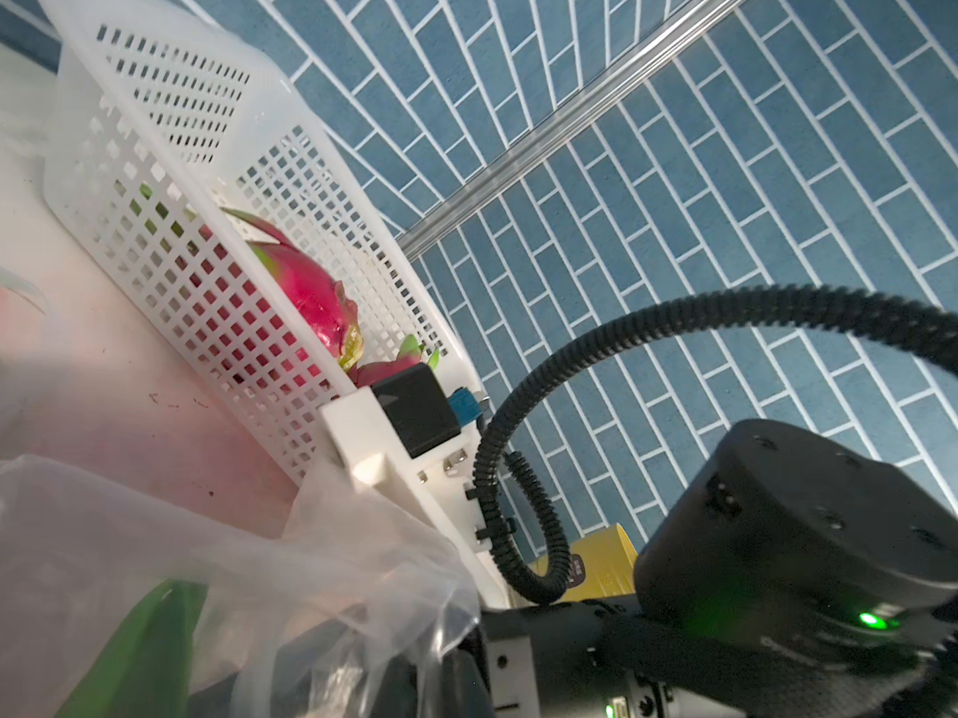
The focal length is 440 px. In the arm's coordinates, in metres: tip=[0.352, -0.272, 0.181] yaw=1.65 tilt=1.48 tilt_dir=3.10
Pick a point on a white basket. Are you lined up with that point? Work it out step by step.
White basket: at (181, 120)
Where the gripper would land if lowered straight down: (429, 660)
Offset right in the picture: about -0.163 m
Offset up in the picture: about 0.336 m
Picture right, in the arm's axes = (cos(yaw), sin(yaw)) = (cos(1.65), sin(1.65)) = (-0.079, 0.997)
Picture up, in the arm's axes = (-sin(yaw), cos(yaw)) = (-0.997, -0.079)
Move = offset right * picture right + offset up * picture up = -0.163 * (-0.079, 0.997) + 0.336 * (-0.997, -0.079) = (-0.322, -0.189) m
Goal = tip + move = (0.352, -0.272) + (-0.322, -0.189) = (0.030, -0.461) m
Distance to move = sqrt((-0.322)^2 + (-0.189)^2) = 0.373 m
Lined up (within 0.02 m)? 0.373 >= 0.02, so no
